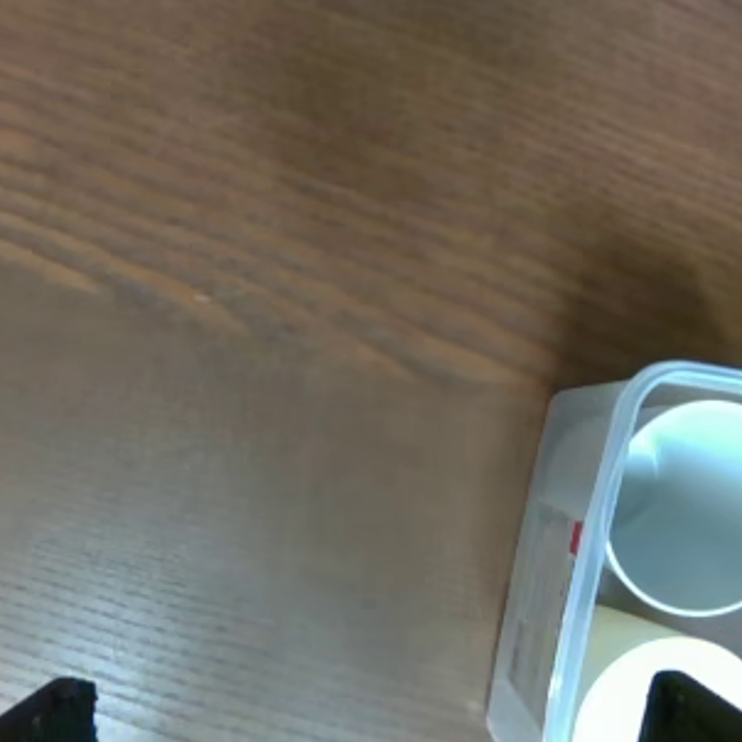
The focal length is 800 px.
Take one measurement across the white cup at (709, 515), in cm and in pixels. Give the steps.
Real size ≈ 7.7 cm
Edge pixels: (685, 616), (736, 403)
Apparent size = √((736 - 685)² + (616 - 403)²) = 219 px
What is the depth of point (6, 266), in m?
0.33
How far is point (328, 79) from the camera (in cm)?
33.8
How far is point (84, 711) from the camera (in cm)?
9.3
